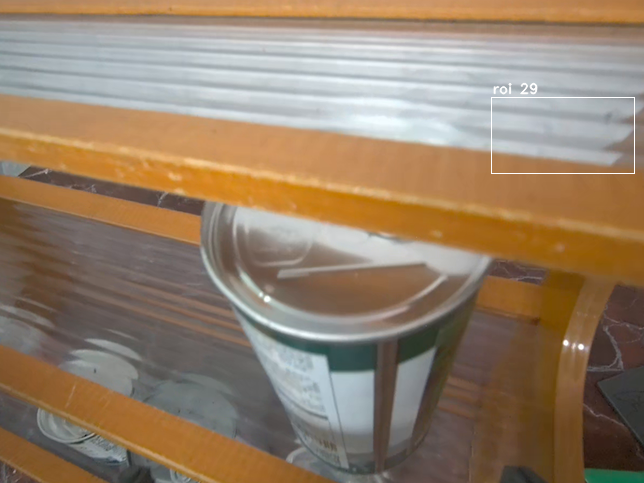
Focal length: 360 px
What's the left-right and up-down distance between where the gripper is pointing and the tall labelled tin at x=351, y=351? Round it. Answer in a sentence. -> You'd go 1 cm right and 4 cm up.
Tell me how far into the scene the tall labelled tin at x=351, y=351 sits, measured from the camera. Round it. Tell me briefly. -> Estimated at 8 cm.
